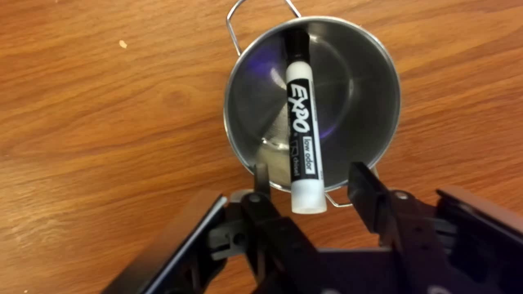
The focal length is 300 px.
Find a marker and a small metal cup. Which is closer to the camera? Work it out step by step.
Marker: at (307, 197), depth ≈ 12.5 cm
Small metal cup: at (356, 80), depth ≈ 19.8 cm
Depths: 12.5 < 19.8
Answer: marker
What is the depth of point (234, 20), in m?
0.21
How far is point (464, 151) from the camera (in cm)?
24.5
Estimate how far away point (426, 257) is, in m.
0.09
